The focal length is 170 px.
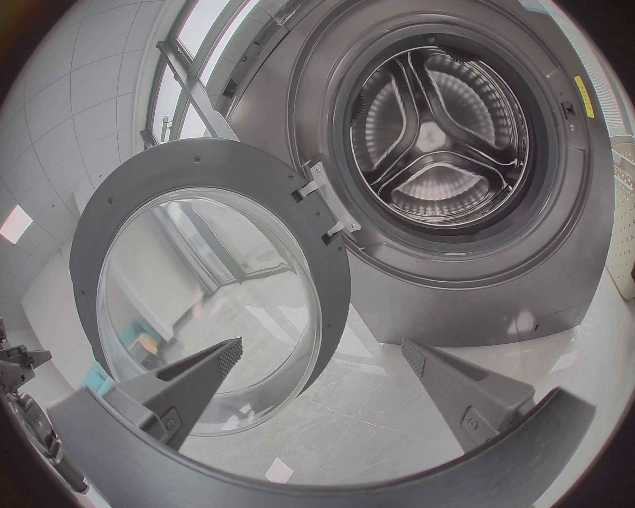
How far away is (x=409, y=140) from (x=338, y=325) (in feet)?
1.57

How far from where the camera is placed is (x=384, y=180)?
48.0 cm

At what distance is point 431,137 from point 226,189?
0.48 meters

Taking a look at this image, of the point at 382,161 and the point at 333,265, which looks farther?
the point at 382,161

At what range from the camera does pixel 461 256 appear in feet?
0.71

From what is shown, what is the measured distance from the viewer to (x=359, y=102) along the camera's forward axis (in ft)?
0.63

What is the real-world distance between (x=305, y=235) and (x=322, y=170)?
0.357 feet

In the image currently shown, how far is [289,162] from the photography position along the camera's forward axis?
0.27 metres

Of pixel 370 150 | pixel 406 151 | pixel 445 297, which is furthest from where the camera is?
pixel 370 150

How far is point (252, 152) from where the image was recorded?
21.0cm

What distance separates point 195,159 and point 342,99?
0.21 m

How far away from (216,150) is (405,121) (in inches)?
17.17

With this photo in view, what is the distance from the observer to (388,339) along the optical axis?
451 mm

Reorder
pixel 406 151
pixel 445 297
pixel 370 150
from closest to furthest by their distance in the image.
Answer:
pixel 445 297 → pixel 406 151 → pixel 370 150

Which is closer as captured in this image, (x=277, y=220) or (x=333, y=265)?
(x=277, y=220)

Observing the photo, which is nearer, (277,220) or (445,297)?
(277,220)

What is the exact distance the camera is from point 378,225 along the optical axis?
266mm

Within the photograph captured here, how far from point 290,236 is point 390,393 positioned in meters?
0.46

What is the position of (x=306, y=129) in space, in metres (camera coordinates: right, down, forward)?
(-0.017, -0.186, 0.223)

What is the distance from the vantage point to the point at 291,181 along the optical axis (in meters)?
0.23

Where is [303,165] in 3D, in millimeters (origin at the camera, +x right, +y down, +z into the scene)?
(-24, -146, 266)

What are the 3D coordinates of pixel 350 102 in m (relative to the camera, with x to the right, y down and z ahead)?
(0.044, -0.201, 0.180)

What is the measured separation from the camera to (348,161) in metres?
0.23
